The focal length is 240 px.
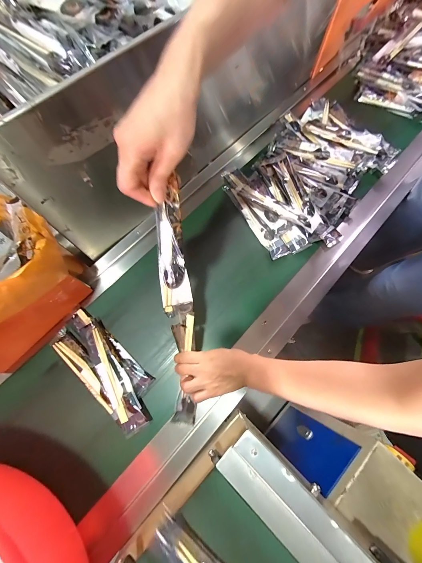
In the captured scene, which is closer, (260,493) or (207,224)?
(260,493)

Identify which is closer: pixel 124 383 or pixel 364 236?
pixel 124 383

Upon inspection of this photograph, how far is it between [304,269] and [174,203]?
0.391m

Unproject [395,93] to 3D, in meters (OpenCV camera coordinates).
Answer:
(0.555, -0.566, 0.723)

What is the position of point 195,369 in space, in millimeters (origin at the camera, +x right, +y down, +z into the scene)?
(-25, 149, 407)

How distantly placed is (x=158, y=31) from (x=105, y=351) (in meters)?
0.542

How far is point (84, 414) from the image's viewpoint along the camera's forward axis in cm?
47.0

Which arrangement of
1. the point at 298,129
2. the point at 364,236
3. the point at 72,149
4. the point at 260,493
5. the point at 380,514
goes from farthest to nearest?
the point at 298,129 → the point at 364,236 → the point at 380,514 → the point at 72,149 → the point at 260,493

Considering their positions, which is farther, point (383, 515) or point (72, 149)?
point (383, 515)

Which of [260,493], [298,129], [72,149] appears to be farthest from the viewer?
[298,129]

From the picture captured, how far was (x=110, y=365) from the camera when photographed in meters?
0.478

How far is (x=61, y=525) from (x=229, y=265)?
549mm

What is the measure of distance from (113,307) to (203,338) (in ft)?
0.712

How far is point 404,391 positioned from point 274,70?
0.858 m

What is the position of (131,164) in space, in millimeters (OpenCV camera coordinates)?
(-76, -112, 230)

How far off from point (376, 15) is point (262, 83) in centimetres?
56.7

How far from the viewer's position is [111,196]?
1.784 feet

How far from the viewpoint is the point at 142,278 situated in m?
0.565

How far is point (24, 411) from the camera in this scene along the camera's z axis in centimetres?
46.6

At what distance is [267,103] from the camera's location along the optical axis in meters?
0.744

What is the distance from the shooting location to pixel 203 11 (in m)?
0.224

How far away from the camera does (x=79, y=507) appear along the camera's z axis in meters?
0.417

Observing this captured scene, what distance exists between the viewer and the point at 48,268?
0.397 meters
